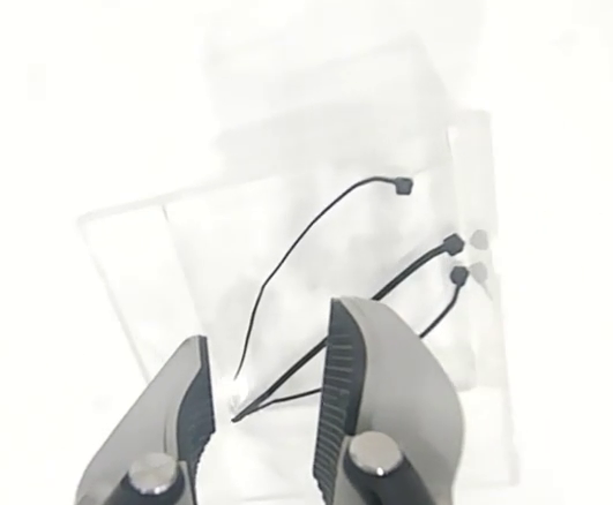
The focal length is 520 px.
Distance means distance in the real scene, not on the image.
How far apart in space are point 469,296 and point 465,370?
0.087ft

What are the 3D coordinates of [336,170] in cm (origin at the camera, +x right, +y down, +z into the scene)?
(0.8, -2.2, 15.9)

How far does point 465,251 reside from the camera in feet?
0.53

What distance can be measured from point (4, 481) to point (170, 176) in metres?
0.17

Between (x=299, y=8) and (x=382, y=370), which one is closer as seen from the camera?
(x=382, y=370)

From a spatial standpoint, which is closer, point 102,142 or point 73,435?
point 102,142

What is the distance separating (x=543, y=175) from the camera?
15.4 cm

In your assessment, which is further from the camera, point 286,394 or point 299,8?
point 286,394

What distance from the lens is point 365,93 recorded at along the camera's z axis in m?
0.15

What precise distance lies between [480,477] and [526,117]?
0.404ft

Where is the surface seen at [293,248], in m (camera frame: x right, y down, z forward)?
(-0.005, 0.000, 0.167)

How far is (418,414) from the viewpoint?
95mm

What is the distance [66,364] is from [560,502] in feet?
0.63

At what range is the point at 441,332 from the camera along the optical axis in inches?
6.70

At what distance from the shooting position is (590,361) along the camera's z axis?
168mm

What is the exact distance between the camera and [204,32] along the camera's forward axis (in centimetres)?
15.2

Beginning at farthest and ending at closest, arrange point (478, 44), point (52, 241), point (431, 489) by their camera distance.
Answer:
point (52, 241), point (478, 44), point (431, 489)

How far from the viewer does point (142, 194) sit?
16.7 cm

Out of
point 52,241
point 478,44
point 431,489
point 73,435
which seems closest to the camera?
point 431,489

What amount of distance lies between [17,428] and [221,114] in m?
0.16

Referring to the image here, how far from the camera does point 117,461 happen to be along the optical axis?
0.280 ft

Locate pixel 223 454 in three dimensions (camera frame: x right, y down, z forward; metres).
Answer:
(-0.034, 0.082, 0.195)
